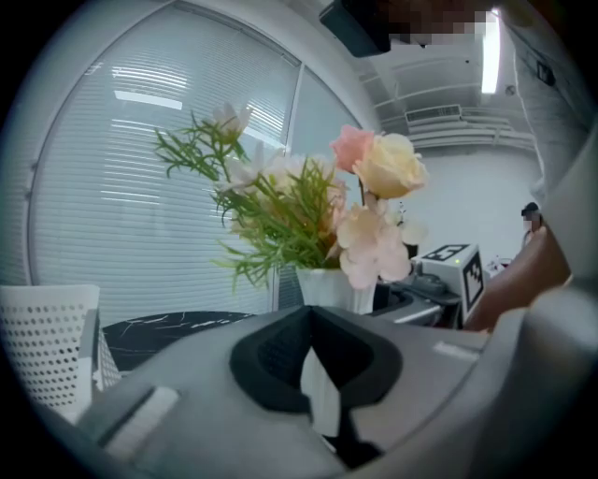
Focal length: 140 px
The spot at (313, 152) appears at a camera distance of 86.8 cm.
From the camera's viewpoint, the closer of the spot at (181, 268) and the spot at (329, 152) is the spot at (181, 268).
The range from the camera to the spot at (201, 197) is 46.0 cm.
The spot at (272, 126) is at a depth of 63.5 cm.
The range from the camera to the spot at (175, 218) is 40.0 cm.
